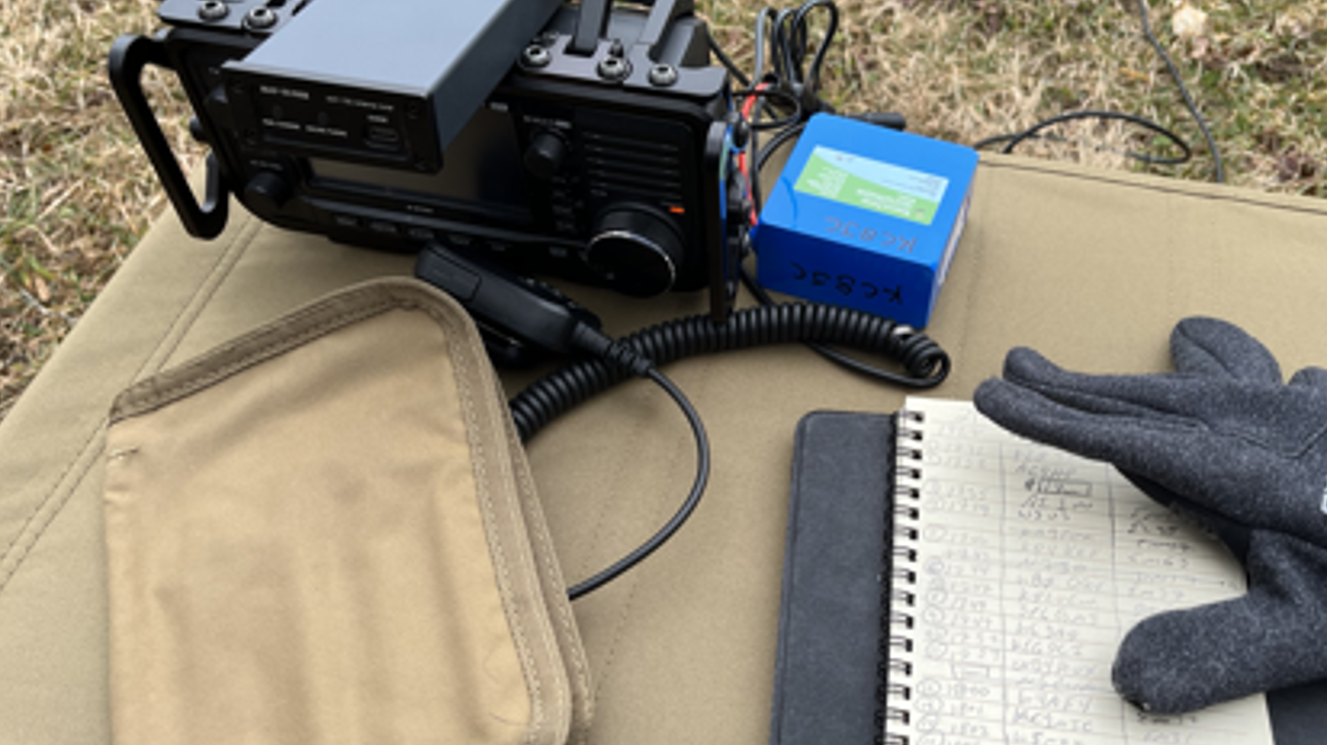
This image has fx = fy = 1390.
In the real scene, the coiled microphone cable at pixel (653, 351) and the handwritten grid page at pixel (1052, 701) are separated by 0.196m, point to point.
